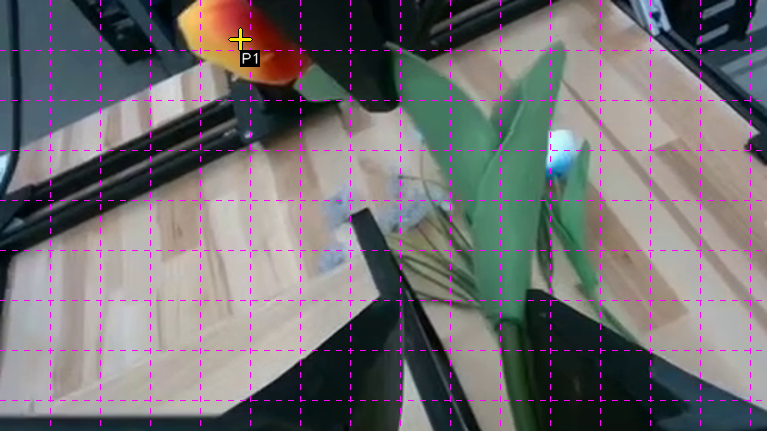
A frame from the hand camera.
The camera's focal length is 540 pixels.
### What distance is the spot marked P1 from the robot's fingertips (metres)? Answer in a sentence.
Right now, the spot marked P1 is 0.10m from the gripper tips.

